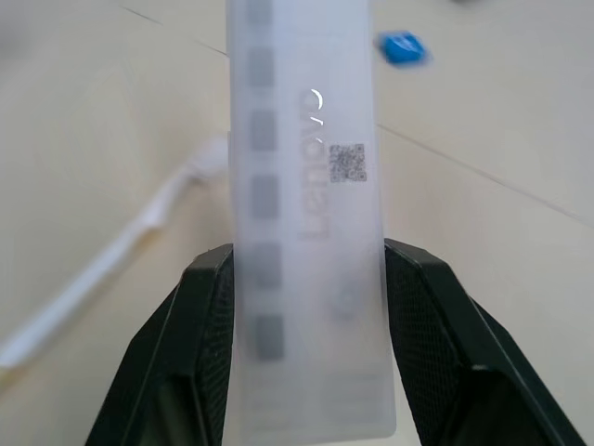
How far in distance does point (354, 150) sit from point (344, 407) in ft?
0.21

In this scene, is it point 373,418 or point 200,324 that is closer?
point 200,324

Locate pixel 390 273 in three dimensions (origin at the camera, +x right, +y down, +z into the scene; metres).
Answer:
(0.023, 0.012, 0.088)

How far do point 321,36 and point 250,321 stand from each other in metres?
0.08

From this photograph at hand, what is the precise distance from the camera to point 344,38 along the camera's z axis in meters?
0.10

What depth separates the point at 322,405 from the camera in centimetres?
8.8

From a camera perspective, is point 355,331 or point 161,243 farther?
point 161,243

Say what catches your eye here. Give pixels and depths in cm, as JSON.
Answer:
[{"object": "flat whitish bar", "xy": [306, 186], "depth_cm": 9.2}]

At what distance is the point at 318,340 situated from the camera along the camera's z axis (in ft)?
0.29

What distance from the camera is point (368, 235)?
9.1 cm

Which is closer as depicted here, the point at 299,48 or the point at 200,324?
the point at 200,324

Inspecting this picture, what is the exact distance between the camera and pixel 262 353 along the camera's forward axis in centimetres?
8.9

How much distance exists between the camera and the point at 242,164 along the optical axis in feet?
0.31

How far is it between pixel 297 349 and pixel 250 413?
0.063 ft

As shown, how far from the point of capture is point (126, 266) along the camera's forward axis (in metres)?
0.19

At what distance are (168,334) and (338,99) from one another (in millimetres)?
69

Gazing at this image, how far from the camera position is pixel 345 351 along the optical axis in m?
0.09

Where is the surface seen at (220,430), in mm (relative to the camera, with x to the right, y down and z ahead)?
(-13, 39, 68)
